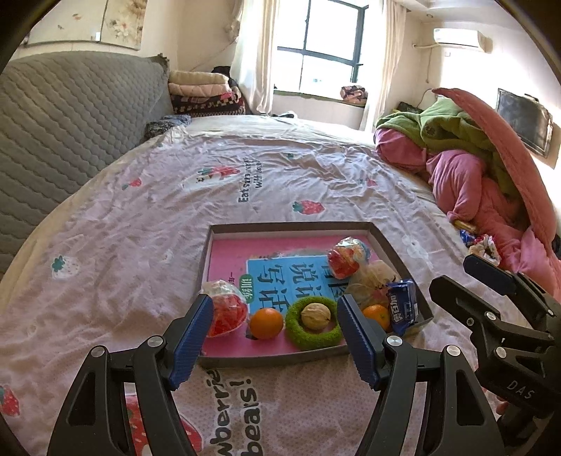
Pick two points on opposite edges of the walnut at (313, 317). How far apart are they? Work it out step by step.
Real size: about 3.6 cm
Edges: (300, 317), (331, 317)
Size in the image = 331 - 300 = 31 px
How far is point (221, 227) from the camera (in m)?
0.357
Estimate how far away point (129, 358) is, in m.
0.062
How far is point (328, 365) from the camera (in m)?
0.213
